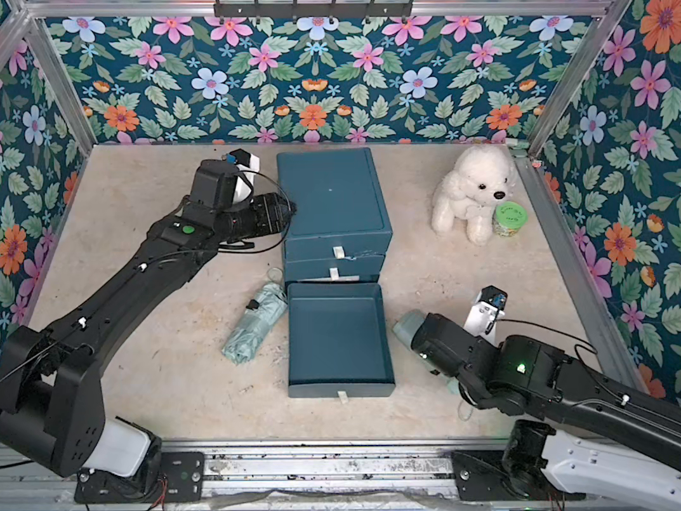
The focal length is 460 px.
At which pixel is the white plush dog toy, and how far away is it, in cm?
(483, 177), 92.5 cm
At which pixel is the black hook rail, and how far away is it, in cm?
(334, 11), 93.6 cm
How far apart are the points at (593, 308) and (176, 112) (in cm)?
104.3
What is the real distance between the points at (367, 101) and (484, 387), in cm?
75.6
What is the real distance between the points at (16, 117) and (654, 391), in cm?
136.3
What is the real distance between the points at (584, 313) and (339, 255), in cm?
55.8
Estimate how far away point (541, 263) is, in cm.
101.3
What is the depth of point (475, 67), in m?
1.086
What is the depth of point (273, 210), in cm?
75.0
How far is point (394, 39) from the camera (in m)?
1.031
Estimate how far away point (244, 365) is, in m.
0.866
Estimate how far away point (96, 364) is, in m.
0.428
